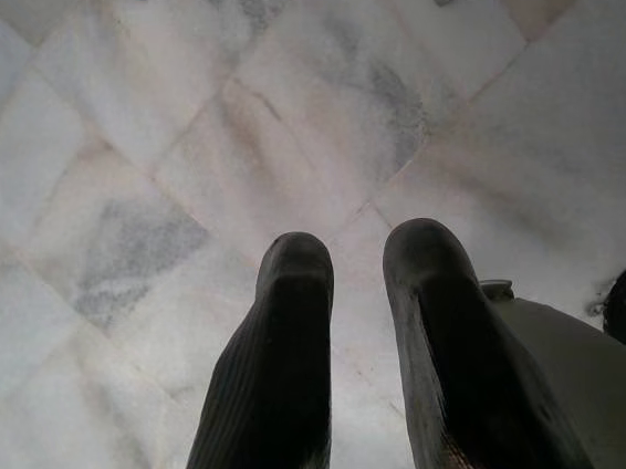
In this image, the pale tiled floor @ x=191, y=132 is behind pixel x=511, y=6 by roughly 9.0 cm.
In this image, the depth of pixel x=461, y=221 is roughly 62.7 cm.
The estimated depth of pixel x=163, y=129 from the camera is 69.2 cm.
